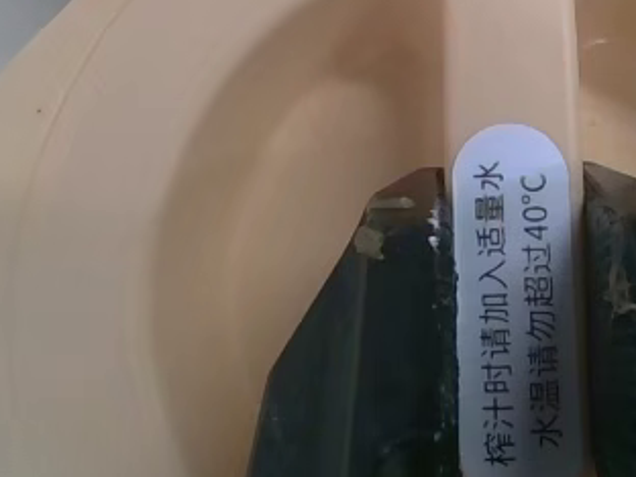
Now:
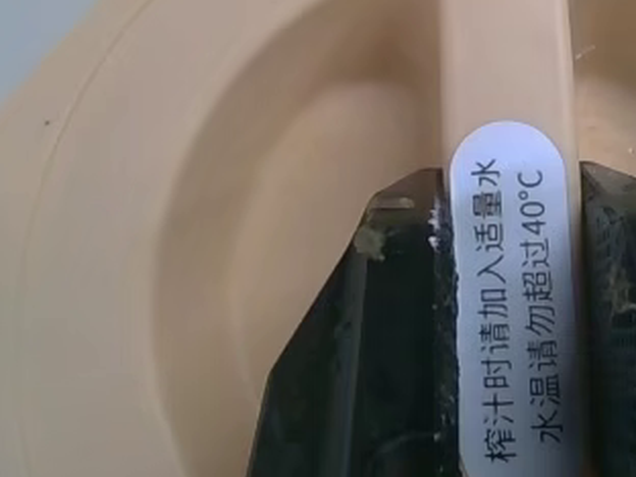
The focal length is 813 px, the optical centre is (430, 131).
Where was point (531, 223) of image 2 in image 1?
moved
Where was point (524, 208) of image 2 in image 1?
moved
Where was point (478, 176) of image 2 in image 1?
moved
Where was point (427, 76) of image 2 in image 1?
moved
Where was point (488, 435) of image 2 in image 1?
moved
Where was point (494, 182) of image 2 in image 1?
moved
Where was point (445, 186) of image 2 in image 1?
moved
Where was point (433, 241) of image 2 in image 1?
on the gripper
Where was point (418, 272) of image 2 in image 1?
on the gripper
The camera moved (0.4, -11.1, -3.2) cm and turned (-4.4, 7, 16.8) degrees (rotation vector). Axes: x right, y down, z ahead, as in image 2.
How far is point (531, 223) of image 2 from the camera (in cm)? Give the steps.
Match in image 1: it moved, so can't triangulate
Estimated depth ≈ 8.8 cm
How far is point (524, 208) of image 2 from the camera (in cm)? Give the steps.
Match in image 1: it moved, so can't triangulate
Estimated depth ≈ 8.8 cm
